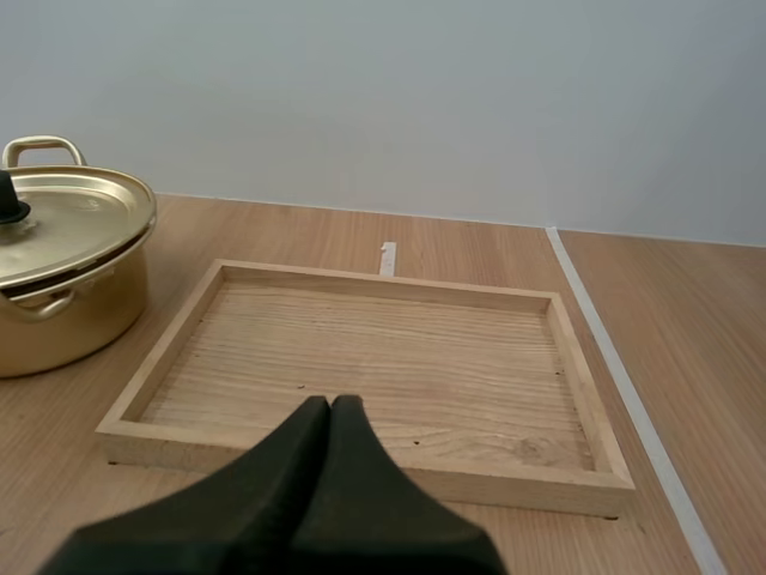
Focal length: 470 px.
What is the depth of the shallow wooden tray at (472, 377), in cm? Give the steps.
Real size ≈ 26.2 cm
Edges: (144, 360), (602, 407)
Size in the image = √((602 - 144)² + (407 - 360)²) = 460 px
Depth = focal length × real size / size in the image = 470 × 26.2 / 460 = 26.8 cm
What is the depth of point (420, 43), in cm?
39.2
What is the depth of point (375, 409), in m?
0.270
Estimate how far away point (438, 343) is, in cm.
31.8
